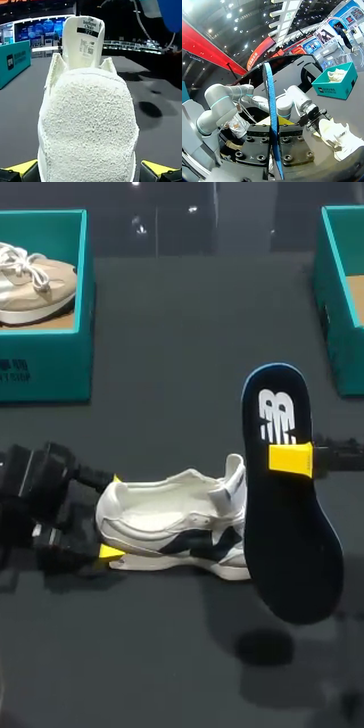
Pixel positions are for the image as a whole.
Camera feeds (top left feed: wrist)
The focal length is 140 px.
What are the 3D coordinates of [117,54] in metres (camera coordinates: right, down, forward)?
(0.486, -0.690, 2.483)

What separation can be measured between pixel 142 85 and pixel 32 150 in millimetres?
378

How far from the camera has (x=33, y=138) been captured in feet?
0.638

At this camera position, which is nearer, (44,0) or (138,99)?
(138,99)

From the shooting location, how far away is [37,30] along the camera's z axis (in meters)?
5.057

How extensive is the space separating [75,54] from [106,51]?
7.696 ft

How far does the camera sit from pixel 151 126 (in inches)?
8.95

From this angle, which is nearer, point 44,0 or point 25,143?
point 25,143

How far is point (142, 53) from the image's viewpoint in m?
2.516

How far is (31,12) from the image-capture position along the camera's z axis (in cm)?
475.3

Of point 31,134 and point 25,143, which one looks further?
point 31,134

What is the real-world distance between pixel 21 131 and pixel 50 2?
6.111 metres

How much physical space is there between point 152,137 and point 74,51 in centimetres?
17.9

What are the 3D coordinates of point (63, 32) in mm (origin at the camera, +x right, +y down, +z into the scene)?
(-39, -83, 182)

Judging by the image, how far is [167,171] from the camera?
67 millimetres

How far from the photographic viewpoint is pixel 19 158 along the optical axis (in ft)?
0.504

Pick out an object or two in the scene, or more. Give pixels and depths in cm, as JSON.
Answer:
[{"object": "tongue label", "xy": [83, 37], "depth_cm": 18.5}]

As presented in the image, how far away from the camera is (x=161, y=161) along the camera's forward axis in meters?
0.152
